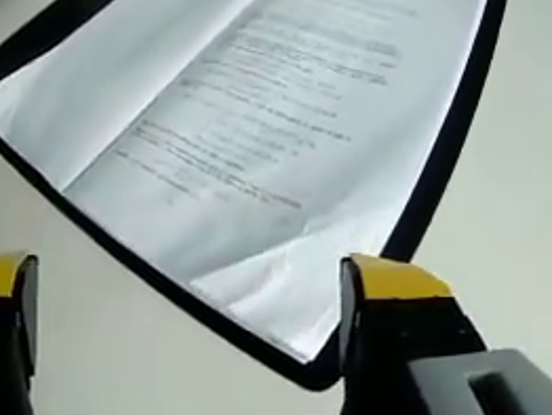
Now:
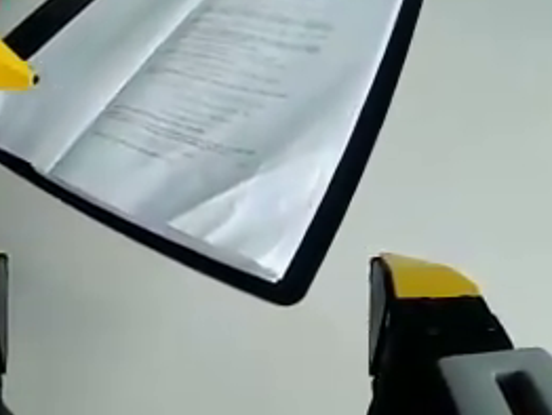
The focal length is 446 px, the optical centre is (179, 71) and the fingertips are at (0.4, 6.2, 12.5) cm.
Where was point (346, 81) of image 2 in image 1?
[413, 120]
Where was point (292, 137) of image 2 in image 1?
[347, 189]
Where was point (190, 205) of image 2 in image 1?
[220, 263]
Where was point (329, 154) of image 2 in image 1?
[388, 212]
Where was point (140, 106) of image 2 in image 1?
[171, 126]
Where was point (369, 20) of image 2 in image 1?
[442, 48]
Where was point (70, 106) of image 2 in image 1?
[93, 114]
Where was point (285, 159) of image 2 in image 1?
[335, 218]
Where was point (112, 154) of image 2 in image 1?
[136, 182]
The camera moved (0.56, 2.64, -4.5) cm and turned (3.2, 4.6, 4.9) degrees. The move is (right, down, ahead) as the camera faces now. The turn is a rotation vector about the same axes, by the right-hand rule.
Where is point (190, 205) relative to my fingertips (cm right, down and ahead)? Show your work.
In image 1: (220, 263)
Lens distortion: too large to triangulate
Depth by eye ≈ 24.1 cm
Right of the camera ≈ 0.6 cm
Down from the camera ≈ 7.5 cm
Offset = (right, down, depth) − fingertips = (0.6, 7.5, 24.1) − (0.4, 6.2, 12.5) = (0.2, 1.3, 11.6) cm
Would the fingertips close on that exact spot? no
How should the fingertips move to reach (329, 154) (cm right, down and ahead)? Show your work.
In image 1: (388, 212)
Lens distortion: too large to triangulate
Depth by eye ≈ 23.9 cm
Right of the camera ≈ 8.5 cm
Down from the camera ≈ 4.7 cm
Offset = (right, down, depth) − fingertips = (8.5, 4.7, 23.9) − (0.4, 6.2, 12.5) = (8.1, -1.5, 11.4) cm
Would the fingertips close on that exact spot? no
